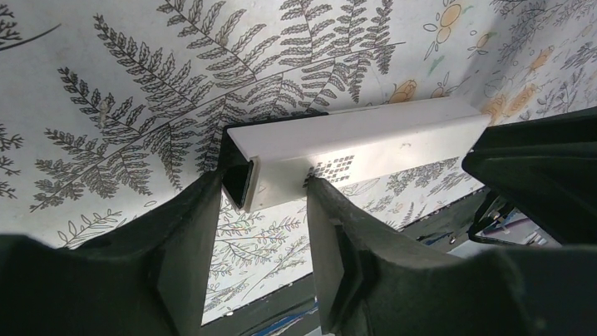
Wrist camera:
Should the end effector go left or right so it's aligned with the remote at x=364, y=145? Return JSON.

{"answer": "right"}

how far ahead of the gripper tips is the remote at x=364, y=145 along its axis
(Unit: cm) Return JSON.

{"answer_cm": 1.5}

